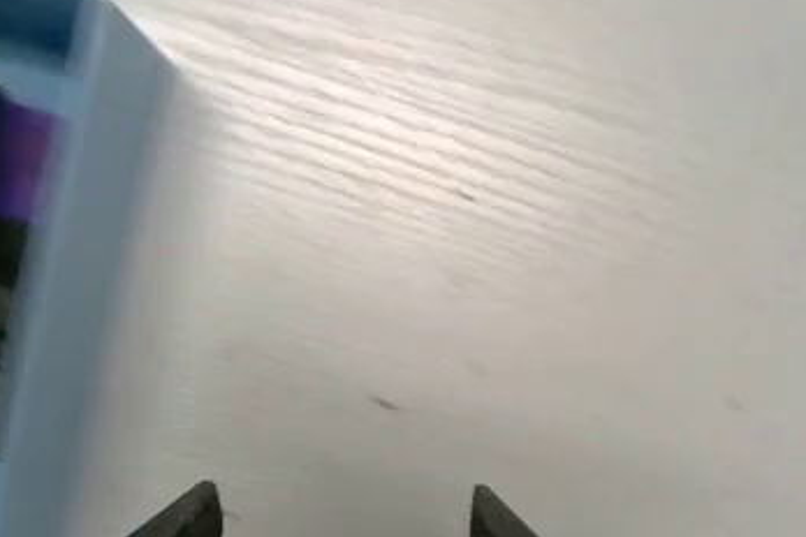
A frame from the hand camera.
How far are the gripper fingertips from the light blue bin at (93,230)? 130 mm
